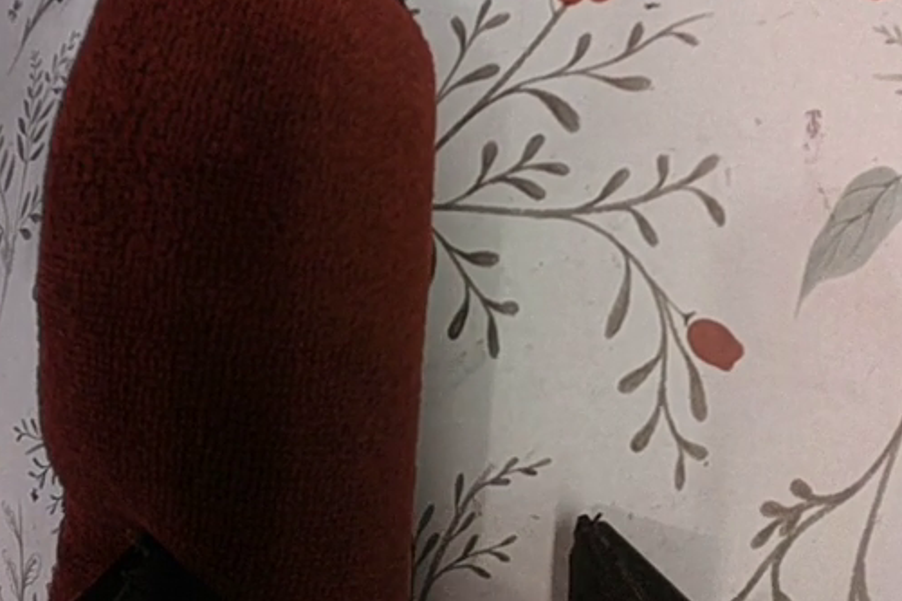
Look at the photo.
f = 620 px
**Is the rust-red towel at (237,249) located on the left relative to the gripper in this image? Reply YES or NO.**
YES

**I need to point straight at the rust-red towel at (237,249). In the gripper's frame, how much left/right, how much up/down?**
The sideways and vertical offset from the gripper's axis to the rust-red towel at (237,249) is 1.8 cm left and 5.4 cm up.

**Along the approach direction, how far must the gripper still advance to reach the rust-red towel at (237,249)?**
Only counting the approach direction, the rust-red towel at (237,249) is forward of the fingertip plane by 0.5 cm.

